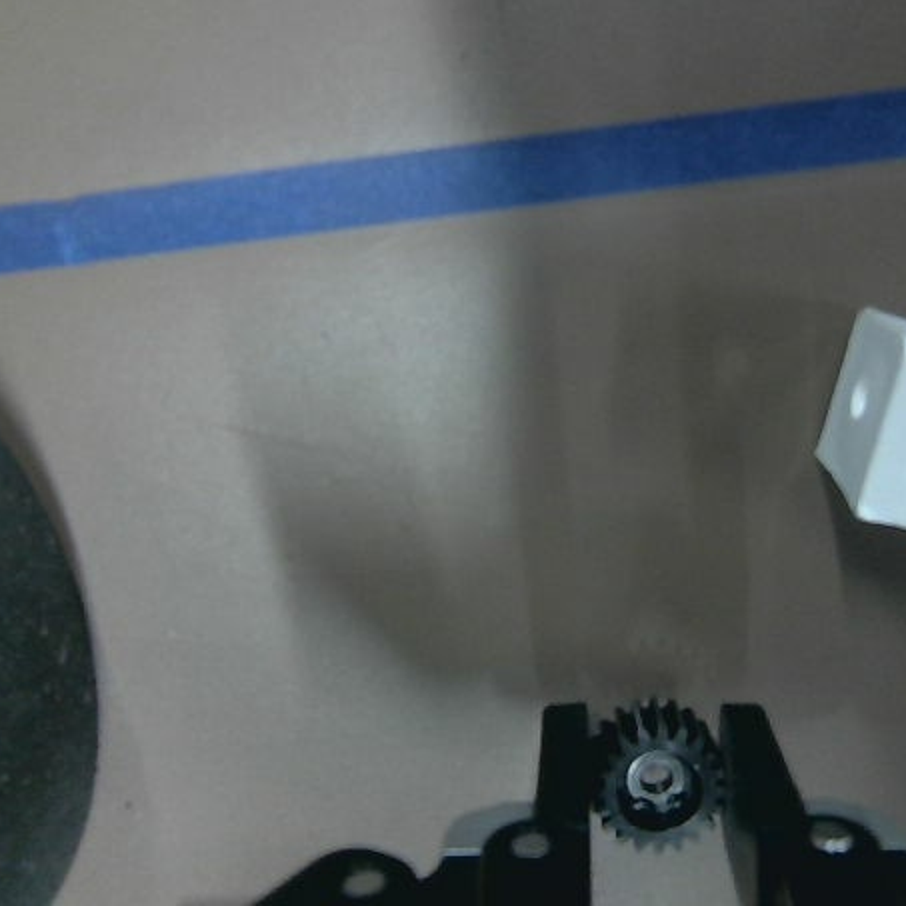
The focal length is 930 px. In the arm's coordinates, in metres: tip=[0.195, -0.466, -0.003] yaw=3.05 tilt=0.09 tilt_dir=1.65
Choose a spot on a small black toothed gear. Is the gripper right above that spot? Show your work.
Small black toothed gear: pixel (663, 787)
Going straight down, the gripper lands at: (653, 762)
Offset right in the picture ≈ -0.001 m
Offset up in the picture ≈ 0.006 m (as if seen from straight overhead; perspective puts the point's pixel below the landing spot)
Picture right, in the arm's axes = (cos(yaw), sin(yaw)) = (cos(3.05), sin(3.05)) = (-0.996, 0.091)
Picture up, in the arm's axes = (-sin(yaw), cos(yaw)) = (-0.091, -0.996)
Move = offset right * picture right + offset up * picture up = -0.001 * (-0.996, 0.091) + 0.006 * (-0.091, -0.996) = (0.000, -0.006) m
Target = tip + move = (0.195, -0.466) + (0.000, -0.006) = (0.195, -0.472) m
Length of the move = sqrt(0.000^2 + (-0.006)^2) = 0.006 m
Lined up (within 0.02 m)? 0.006 < 0.02, so yes
